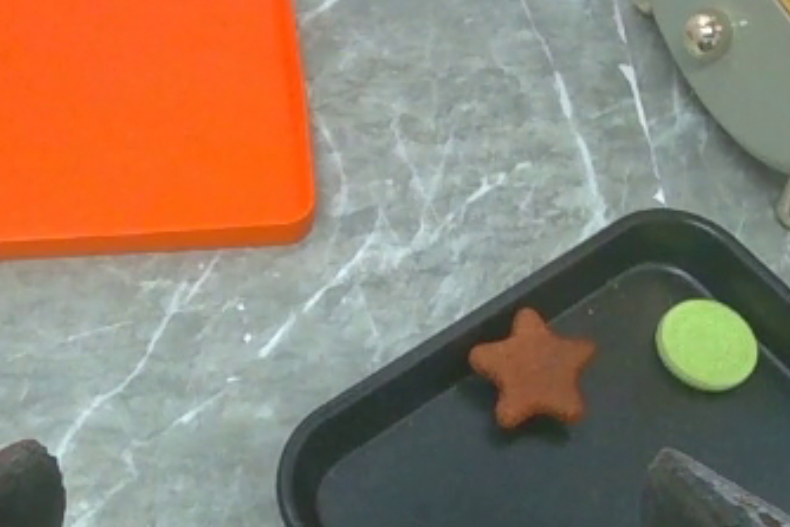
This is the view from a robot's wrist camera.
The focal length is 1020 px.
Q: To grab the round cookie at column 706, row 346, should the gripper move toward the left or right side of the image?
A: right
Q: Is the claim 'the round cookie is not on the left side of the photo' correct?
A: yes
